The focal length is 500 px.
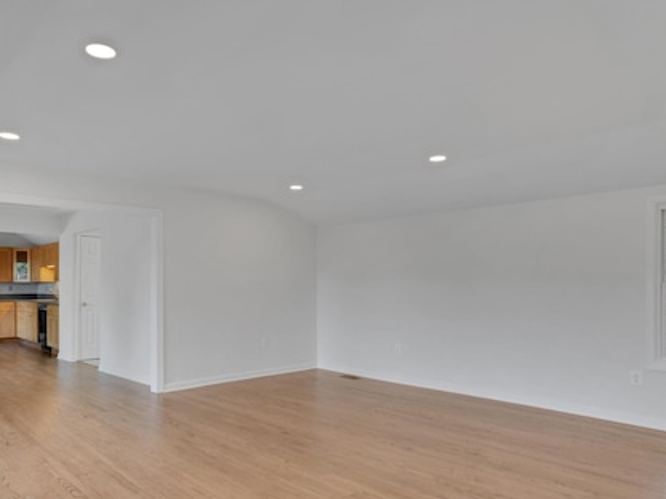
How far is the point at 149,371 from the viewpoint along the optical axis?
5507 mm

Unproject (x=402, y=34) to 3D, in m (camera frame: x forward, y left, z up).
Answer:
(2.20, -0.28, 0.91)

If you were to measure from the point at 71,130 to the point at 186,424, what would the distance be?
2.52m

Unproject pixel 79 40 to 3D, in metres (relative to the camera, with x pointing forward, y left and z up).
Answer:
(2.06, 1.09, 0.89)

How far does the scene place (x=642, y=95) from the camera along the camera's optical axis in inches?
117

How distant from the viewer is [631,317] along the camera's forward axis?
4585 millimetres

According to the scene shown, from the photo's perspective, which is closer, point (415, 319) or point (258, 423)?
point (258, 423)

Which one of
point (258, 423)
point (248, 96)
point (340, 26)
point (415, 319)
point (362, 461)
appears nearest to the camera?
point (340, 26)

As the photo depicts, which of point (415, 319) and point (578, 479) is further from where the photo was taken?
point (415, 319)

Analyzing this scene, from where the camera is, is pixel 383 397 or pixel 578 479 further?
pixel 383 397

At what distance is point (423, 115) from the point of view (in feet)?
10.7

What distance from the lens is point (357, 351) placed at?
21.6 feet

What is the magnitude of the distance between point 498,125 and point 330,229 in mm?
3745

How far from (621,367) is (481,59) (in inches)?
134

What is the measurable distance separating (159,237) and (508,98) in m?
3.74

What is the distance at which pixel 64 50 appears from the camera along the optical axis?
7.03 ft

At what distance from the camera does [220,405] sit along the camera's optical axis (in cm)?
477

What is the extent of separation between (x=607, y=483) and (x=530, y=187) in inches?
104

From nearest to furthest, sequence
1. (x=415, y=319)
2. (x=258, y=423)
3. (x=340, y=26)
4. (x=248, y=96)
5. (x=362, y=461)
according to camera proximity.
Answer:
(x=340, y=26), (x=248, y=96), (x=362, y=461), (x=258, y=423), (x=415, y=319)

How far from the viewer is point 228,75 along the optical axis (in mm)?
2538

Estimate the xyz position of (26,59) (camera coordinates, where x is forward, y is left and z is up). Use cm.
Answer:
(221, 143, 88)

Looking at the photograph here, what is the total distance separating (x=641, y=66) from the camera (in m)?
2.57

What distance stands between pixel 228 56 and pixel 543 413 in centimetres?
425
